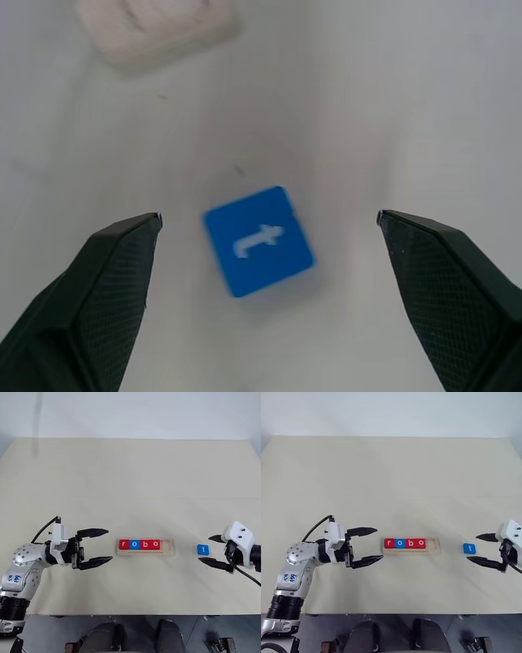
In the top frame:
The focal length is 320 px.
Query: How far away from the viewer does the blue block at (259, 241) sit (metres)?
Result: Close to 0.115 metres.
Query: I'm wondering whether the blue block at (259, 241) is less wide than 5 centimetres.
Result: Yep
